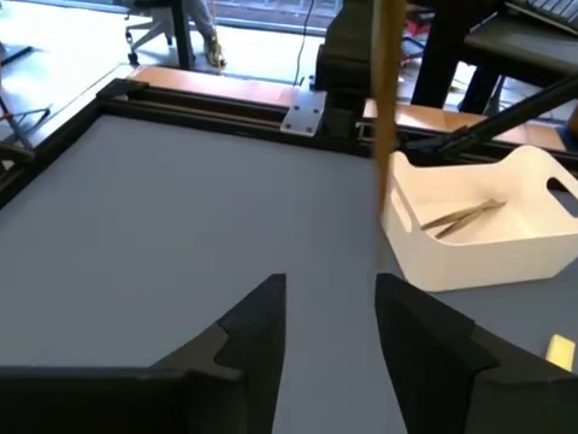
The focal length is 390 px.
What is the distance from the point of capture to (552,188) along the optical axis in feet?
1.69

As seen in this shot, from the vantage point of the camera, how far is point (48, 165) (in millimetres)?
499

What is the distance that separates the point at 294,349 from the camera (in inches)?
13.34

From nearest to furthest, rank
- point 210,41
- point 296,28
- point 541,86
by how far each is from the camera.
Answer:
point 541,86
point 210,41
point 296,28

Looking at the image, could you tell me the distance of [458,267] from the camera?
1.175 ft

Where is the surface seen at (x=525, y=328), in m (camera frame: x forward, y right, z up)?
(0.364, 0.225, -0.106)

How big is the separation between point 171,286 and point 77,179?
215 millimetres

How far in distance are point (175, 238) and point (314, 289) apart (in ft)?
0.53

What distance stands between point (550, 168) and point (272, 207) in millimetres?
313

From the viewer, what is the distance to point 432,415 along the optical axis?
7.1 centimetres

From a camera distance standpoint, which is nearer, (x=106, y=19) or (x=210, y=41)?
(x=210, y=41)

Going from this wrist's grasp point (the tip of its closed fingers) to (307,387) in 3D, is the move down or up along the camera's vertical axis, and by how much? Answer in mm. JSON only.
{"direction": "down", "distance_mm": 119}

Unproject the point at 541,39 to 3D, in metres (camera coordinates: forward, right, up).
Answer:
(0.738, 0.484, 0.341)

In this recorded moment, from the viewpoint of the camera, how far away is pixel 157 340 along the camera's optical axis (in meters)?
0.34

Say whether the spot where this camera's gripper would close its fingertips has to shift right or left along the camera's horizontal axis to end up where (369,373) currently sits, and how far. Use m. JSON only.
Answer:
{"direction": "right", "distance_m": 0.056}

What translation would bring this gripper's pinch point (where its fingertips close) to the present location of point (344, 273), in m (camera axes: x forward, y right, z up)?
(0.292, 0.046, -0.038)

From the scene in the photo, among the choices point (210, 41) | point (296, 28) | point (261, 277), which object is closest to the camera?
point (261, 277)

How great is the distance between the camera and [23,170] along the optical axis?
46.8cm

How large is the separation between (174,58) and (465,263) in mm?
2580

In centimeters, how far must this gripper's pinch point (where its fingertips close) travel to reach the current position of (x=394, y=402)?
24.9

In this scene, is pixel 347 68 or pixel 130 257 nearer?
pixel 130 257

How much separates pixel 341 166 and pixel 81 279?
337mm

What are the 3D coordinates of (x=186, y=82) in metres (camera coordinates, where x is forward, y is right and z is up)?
(0.667, -0.176, 0.229)

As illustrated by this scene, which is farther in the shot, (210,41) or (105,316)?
(210,41)

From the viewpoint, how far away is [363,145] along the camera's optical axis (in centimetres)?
54.0

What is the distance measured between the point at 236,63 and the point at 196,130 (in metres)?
2.33

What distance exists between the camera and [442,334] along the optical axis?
69 millimetres
